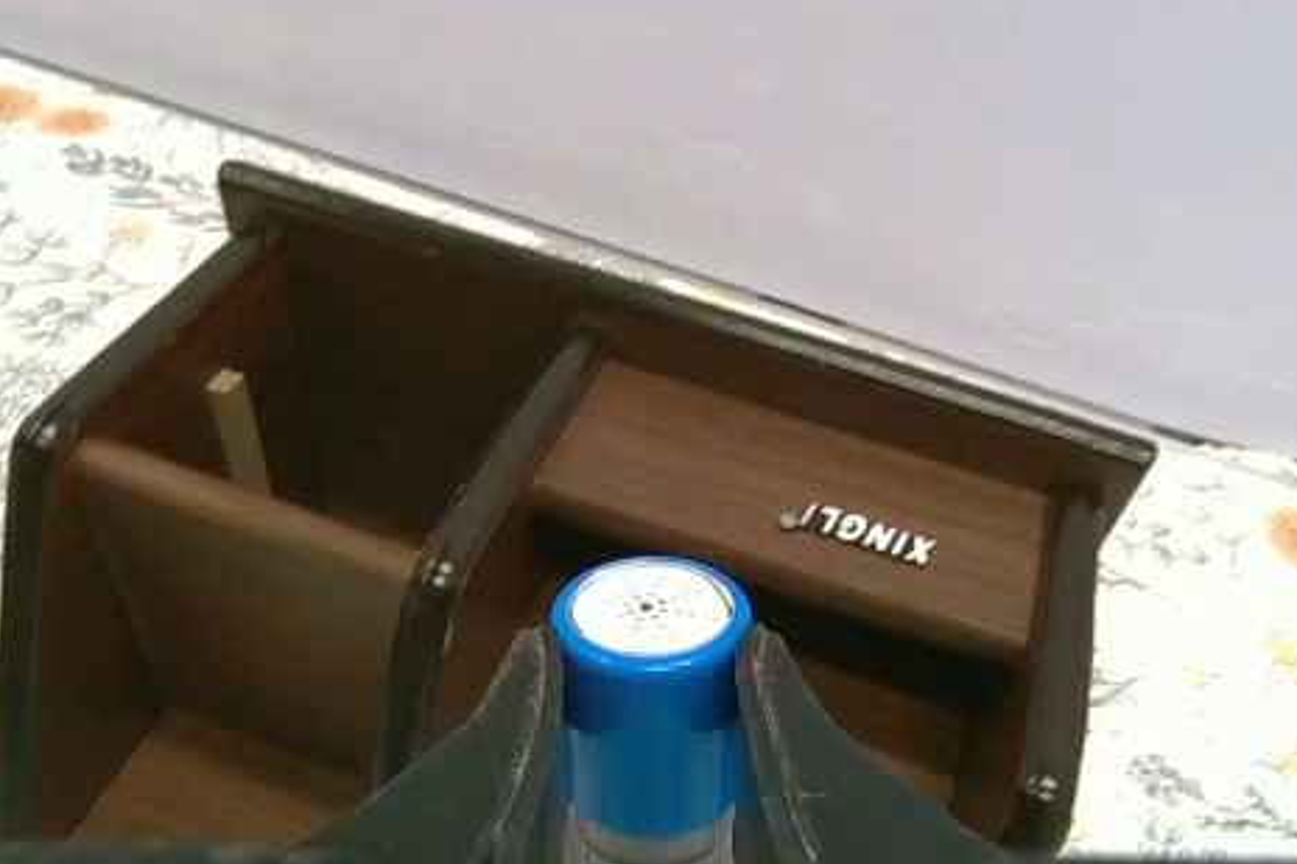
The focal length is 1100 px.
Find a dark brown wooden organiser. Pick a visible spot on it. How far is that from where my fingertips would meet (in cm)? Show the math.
Where the fingertips would meet: pixel (658, 660), depth ≈ 14.9 cm
Dark brown wooden organiser: pixel (423, 359), depth ≈ 24.2 cm
Ahead = object depth - fingertip depth = 24.2 - 14.9 = 9.3 cm
Right of the fingertips ≈ -5.3 cm
Down from the fingertips ≈ -5.4 cm
Distance = √(ahead² + right² + down²) = √(9.3² + (-5.3)² + (-5.4)²) = 12.0 cm
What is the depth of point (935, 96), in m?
0.439
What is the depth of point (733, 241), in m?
0.509
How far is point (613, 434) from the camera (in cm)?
21.1
